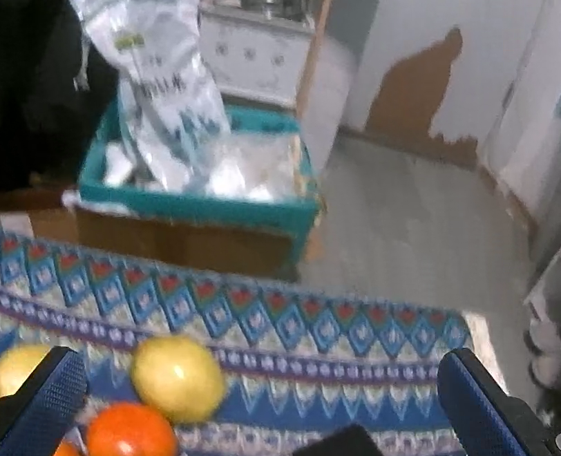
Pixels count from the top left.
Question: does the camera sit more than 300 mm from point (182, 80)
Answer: yes

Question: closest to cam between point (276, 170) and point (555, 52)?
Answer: point (276, 170)

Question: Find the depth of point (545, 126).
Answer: 1459 mm

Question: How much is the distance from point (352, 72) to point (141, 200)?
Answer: 789 mm

